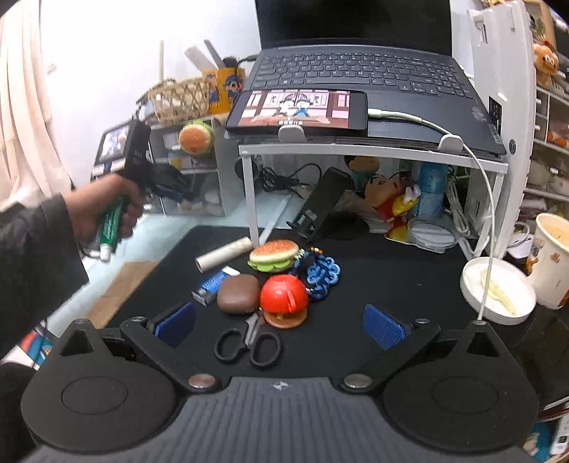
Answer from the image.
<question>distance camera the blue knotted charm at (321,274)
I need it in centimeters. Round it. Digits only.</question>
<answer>30</answer>
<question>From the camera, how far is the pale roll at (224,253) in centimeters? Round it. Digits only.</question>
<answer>35</answer>
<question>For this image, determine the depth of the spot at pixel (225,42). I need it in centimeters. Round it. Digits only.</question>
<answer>43</answer>
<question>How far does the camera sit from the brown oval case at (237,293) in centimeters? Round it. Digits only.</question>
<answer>27</answer>
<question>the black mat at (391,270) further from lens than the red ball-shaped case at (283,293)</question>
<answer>Yes.</answer>
